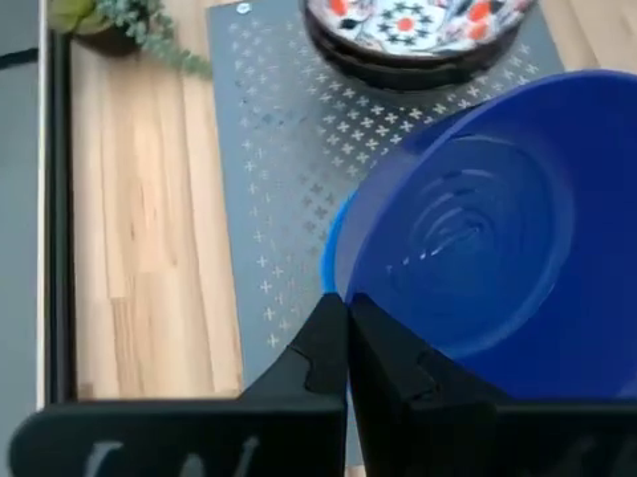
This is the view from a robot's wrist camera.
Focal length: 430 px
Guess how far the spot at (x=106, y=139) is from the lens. It's about 47.7 cm away.
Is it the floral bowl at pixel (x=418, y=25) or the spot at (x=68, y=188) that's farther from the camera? The more distant is the spot at (x=68, y=188).
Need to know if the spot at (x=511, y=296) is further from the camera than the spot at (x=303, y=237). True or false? false
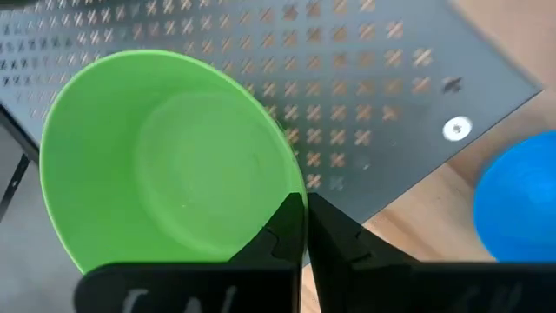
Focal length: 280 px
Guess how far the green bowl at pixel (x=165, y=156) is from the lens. It's about 15.2 cm away.
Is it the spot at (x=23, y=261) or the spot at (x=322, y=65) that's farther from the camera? The more distant is the spot at (x=23, y=261).
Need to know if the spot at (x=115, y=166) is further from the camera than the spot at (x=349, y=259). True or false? true
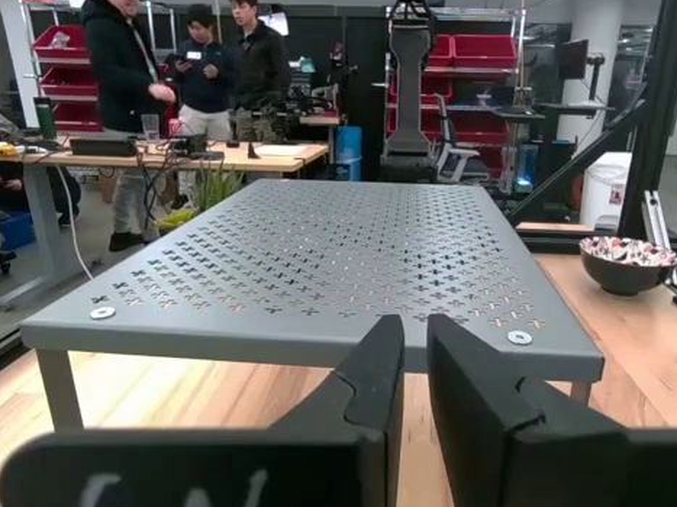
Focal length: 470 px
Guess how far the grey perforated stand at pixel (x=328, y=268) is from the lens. It's about 25.0 cm away.
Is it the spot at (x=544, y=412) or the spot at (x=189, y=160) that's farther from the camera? The more distant is the spot at (x=189, y=160).
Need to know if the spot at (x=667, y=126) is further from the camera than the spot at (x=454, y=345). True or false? true
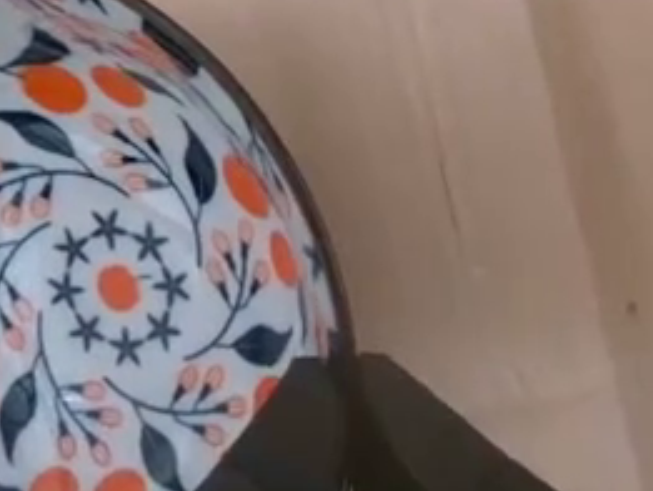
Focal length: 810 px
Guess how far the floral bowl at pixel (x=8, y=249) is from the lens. It's about 16.1 cm away.
